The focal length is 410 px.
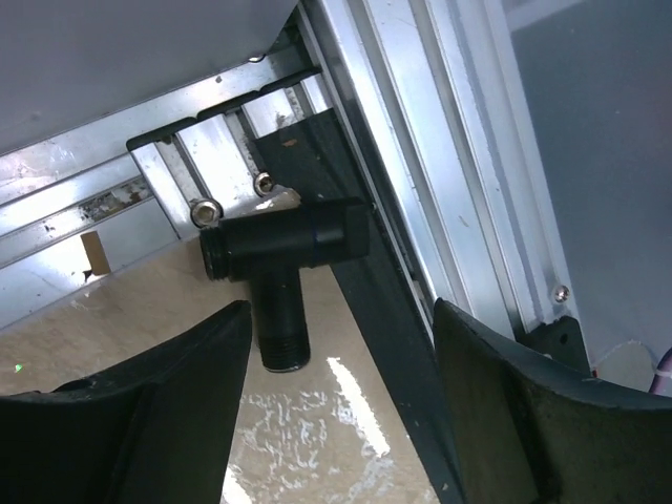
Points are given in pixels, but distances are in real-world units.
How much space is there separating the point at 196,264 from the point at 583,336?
0.234 metres

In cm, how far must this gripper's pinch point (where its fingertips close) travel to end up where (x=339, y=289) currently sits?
4.1

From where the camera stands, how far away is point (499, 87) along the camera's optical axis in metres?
0.199

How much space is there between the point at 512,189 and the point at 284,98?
0.402ft

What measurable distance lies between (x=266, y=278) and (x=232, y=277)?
1.2 centimetres

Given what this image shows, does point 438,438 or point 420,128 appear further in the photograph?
point 438,438

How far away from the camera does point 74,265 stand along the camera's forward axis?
5.98 inches

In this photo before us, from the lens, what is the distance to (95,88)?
13.9cm

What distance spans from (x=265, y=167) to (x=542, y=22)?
16.1 cm

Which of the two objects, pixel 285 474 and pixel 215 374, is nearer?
pixel 215 374

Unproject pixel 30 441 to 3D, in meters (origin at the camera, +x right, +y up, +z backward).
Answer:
(-0.037, -0.022, -0.048)

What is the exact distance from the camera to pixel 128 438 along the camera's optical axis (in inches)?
2.52

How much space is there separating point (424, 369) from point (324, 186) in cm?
10.9

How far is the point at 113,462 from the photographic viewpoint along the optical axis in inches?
2.40

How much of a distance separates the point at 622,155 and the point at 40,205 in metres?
0.300

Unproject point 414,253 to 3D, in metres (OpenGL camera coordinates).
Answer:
(0.034, 0.002, -0.200)

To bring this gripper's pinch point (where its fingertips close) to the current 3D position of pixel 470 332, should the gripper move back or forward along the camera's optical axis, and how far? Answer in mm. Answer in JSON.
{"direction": "back", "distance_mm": 42}

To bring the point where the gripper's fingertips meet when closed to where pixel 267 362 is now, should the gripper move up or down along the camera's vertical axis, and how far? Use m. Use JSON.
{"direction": "down", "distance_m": 0.023}

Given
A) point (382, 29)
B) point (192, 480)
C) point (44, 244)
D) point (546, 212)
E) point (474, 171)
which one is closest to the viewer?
point (192, 480)

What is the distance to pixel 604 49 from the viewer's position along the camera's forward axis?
0.753 feet

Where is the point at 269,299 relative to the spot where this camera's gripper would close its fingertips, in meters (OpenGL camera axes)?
(-0.027, 0.002, -0.006)

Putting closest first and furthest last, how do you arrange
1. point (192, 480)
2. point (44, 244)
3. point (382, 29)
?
point (192, 480) < point (44, 244) < point (382, 29)

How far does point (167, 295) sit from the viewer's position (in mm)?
159

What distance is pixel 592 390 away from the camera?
0.071 metres

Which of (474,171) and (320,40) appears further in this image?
(474,171)

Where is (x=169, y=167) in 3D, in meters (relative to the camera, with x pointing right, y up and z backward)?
(-0.070, 0.037, -0.165)

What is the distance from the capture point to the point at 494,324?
221mm
